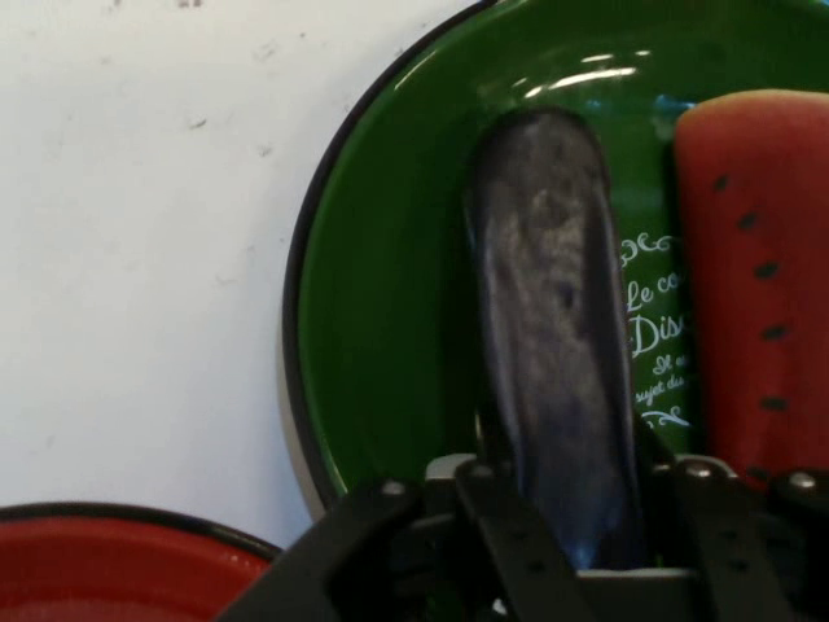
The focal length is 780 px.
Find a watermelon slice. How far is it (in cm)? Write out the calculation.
Pixel: (753, 149)
Endpoints: (751, 92), (751, 474)
Apparent span = 474 - 92 = 382 px
True span ≈ 11.2 cm
Depth = focal length * true span / apparent span = 780 * 11.2 / 382 = 22.9 cm
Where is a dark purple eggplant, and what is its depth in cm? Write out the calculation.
Pixel: (545, 242)
Endpoints: (484, 351), (626, 334)
Apparent span = sqrt((626 - 484)^2 + (351 - 334)^2) = 143 px
True span ≈ 3.0 cm
Depth = focal length * true span / apparent span = 780 * 3.0 / 143 = 16.4 cm
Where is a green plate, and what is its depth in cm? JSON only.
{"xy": [386, 379], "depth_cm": 22.7}
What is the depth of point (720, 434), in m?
0.217
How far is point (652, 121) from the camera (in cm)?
25.9
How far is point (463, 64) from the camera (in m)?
0.243
